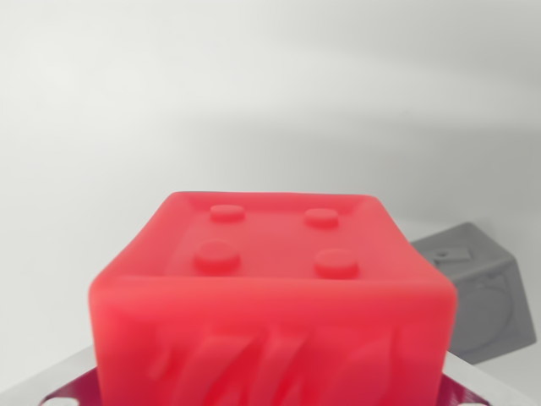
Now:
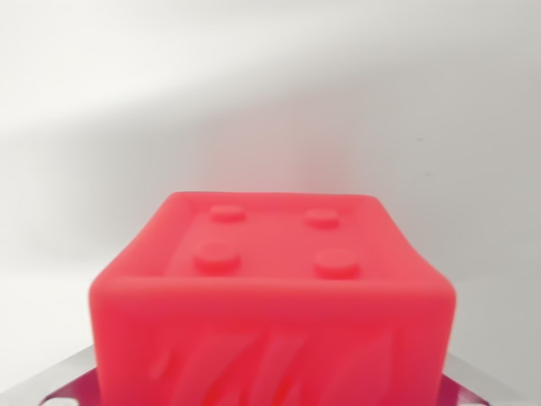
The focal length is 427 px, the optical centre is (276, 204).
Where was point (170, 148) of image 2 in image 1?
out of view
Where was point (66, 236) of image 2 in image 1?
out of view
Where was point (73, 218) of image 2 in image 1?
out of view
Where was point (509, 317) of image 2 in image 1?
[200, 162]
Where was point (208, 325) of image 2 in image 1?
moved
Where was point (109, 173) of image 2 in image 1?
out of view
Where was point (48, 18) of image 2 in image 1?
out of view
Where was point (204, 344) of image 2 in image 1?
moved
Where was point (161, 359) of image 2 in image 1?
moved
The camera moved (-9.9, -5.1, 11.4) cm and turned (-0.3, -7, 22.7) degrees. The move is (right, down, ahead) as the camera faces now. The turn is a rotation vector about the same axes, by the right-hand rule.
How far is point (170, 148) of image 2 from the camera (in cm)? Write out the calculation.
Same point in image 1: out of view, so can't triangulate
Depth by eye ~ 12.9 cm
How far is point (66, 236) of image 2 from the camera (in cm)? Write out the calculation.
Same point in image 1: out of view, so can't triangulate
Depth by eye ~ 13.7 cm
